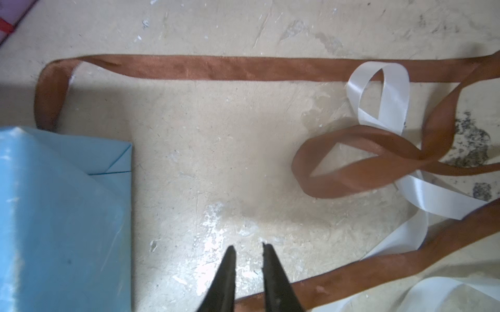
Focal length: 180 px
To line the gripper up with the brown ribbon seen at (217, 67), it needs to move 3.1 cm to the left.
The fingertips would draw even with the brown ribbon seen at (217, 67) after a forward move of 11.7 cm.
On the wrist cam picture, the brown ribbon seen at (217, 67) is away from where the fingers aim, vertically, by 8.4 cm up.
